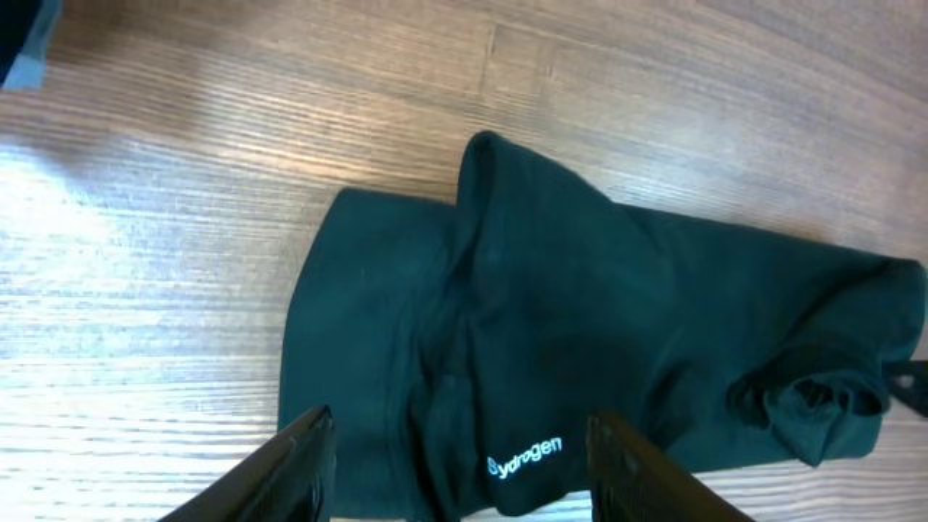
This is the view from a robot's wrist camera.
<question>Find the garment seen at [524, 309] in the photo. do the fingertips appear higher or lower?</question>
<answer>Lower.</answer>
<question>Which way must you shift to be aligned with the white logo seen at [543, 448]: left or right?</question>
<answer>right</answer>
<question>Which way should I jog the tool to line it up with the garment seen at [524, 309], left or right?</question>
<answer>right</answer>
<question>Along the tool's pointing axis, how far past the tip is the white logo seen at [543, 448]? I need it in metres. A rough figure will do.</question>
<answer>0.12</answer>
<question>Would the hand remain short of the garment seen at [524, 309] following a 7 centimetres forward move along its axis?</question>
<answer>Yes.</answer>
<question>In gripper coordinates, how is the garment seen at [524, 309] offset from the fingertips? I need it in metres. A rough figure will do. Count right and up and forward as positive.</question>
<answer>[0.03, -0.06, 0.15]</answer>
